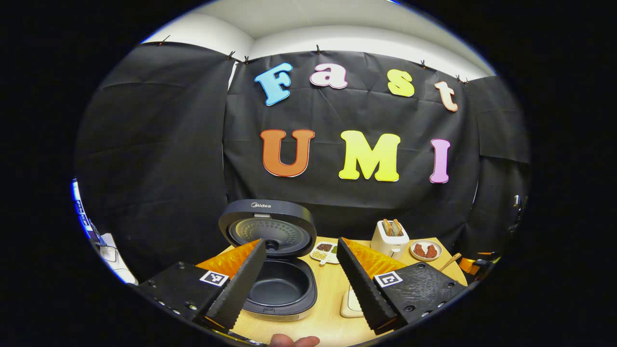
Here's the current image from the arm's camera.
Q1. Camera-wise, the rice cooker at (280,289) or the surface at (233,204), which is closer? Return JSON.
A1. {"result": "surface at (233,204)"}

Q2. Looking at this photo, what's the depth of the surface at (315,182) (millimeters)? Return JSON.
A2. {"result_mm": 818}

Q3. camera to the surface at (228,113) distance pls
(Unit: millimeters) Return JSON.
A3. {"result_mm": 812}

